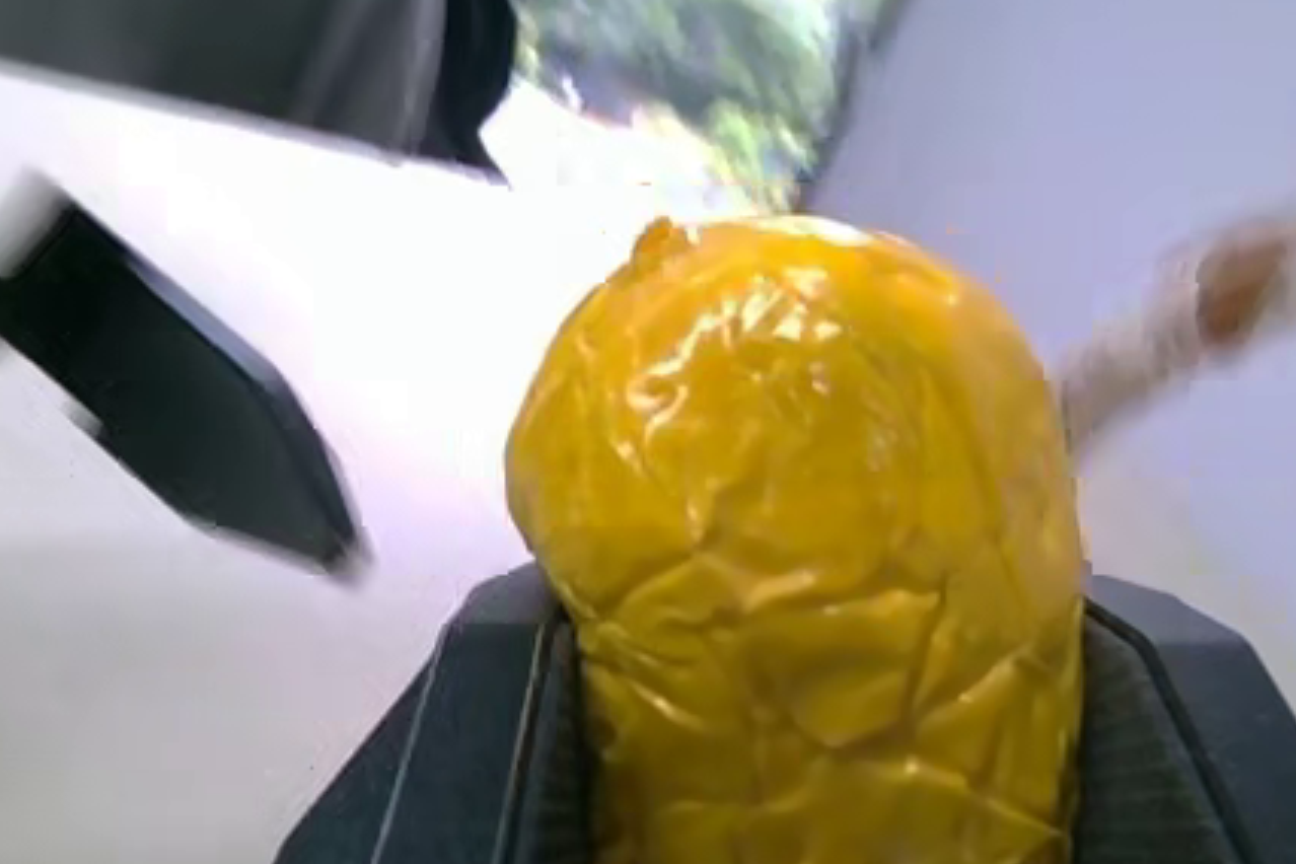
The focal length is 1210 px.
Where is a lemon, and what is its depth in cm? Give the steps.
Location: (795, 482)
Edges: (593, 727), (1077, 621)
Size in the image = √((1077 - 593)² + (727 - 621)²) = 495 px
Real size ≈ 3.3 cm
Depth = focal length · real size / size in the image = 1210 · 3.3 / 495 = 8.1 cm
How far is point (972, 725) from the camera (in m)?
0.08
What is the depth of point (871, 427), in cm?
7.6
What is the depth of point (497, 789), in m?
0.07
